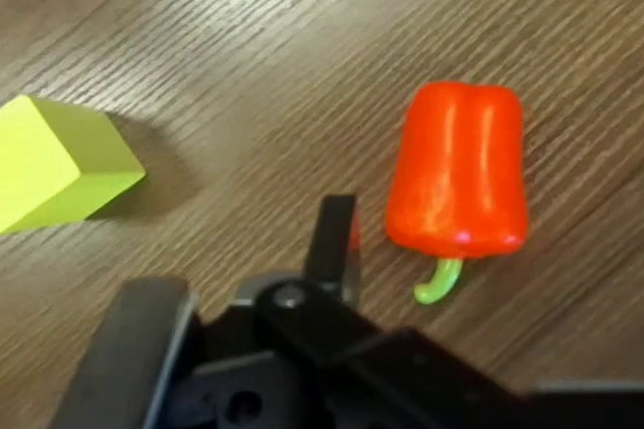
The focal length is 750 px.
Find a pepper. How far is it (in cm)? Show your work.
Pixel: (460, 175)
Opposite edges: (457, 82), (457, 279)
Span in pixels = 279 - 82 = 197 px
Actual span ≈ 6.7 cm
Depth = focal length * actual span / span in pixels = 750 * 6.7 / 197 = 25.5 cm
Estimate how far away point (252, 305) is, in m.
0.113
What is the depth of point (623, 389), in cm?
9.7
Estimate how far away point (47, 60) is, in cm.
27.2
